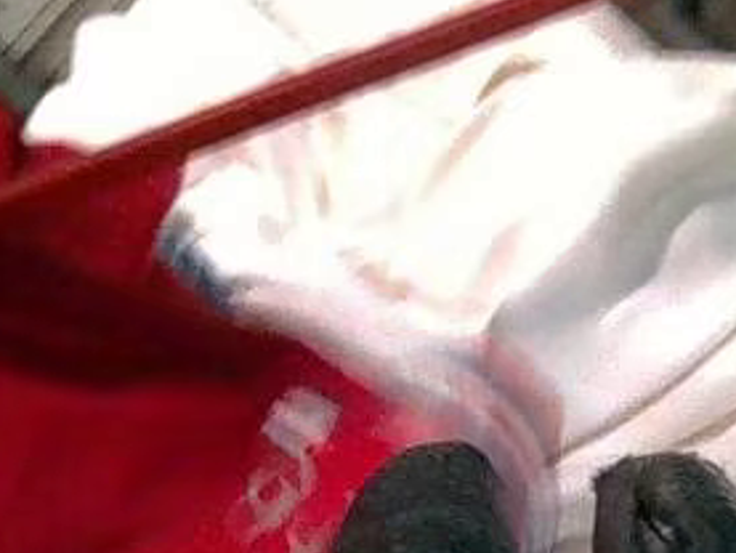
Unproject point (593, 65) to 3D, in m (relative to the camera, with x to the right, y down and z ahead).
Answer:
(0.057, -0.053, 0.277)

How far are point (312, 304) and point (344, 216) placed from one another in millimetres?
41

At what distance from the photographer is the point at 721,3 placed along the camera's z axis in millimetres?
693

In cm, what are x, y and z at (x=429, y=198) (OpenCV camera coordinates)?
(1.5, -1.9, 26.9)

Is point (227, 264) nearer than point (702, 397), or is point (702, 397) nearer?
point (702, 397)

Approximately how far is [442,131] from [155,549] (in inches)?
5.46

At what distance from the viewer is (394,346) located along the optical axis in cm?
22.6

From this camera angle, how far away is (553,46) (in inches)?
11.89

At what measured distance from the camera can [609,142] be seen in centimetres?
24.6

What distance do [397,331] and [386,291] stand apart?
2.1 centimetres

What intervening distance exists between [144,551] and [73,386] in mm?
31

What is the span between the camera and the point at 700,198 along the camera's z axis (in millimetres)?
227

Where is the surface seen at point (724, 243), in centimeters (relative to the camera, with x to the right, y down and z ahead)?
(7.3, -0.7, 21.9)

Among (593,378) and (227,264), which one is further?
(227,264)

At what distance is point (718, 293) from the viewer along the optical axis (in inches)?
8.44

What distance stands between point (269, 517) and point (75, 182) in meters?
0.066

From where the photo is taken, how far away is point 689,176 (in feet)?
0.758

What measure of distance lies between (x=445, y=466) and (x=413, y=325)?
0.148 metres

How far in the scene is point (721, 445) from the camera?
8.00 inches

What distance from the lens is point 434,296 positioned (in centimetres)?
24.5

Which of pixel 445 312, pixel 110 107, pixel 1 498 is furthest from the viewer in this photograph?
pixel 110 107

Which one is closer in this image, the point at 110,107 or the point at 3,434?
the point at 3,434

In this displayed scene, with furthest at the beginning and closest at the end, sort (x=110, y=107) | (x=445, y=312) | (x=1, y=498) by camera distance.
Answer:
(x=110, y=107) → (x=445, y=312) → (x=1, y=498)
